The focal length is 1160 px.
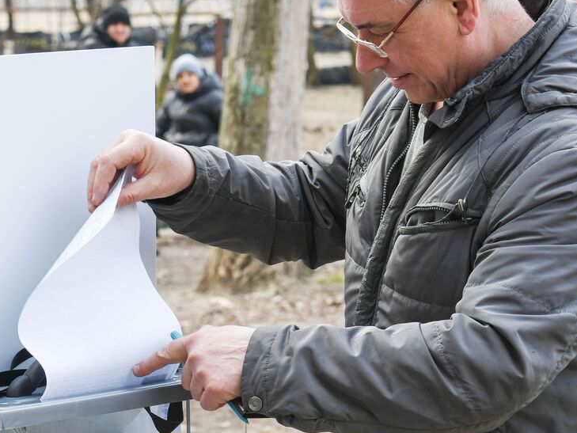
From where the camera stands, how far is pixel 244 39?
23.0 ft

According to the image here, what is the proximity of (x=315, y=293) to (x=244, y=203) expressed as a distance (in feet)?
16.7

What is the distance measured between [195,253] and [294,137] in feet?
6.58

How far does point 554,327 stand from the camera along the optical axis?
5.18 feet

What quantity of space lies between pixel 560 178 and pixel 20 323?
2.54 ft

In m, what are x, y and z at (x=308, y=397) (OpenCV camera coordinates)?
(0.03, 0.24, 1.57)

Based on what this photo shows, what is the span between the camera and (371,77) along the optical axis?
1184 centimetres

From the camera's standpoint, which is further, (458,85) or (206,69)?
(206,69)

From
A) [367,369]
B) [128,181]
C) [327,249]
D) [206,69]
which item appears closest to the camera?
[367,369]

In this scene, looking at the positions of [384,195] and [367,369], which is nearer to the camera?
[367,369]

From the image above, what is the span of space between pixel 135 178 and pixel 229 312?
5.02m

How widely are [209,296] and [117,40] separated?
96.7 inches

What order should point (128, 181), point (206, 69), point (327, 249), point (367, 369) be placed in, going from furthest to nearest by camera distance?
point (206, 69)
point (327, 249)
point (128, 181)
point (367, 369)

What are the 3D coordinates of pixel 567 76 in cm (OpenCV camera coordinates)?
(41, -21, 176)

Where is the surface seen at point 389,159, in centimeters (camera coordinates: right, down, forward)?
(17, -10, 198)

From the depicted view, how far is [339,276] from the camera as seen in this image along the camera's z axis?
7714 mm

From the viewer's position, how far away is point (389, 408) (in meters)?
1.56

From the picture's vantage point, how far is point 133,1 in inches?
796

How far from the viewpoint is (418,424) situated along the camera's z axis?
1574 mm

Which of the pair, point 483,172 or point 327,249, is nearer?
point 483,172

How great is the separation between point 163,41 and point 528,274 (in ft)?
52.4

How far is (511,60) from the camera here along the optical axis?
5.87 feet

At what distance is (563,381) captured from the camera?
1.76 metres
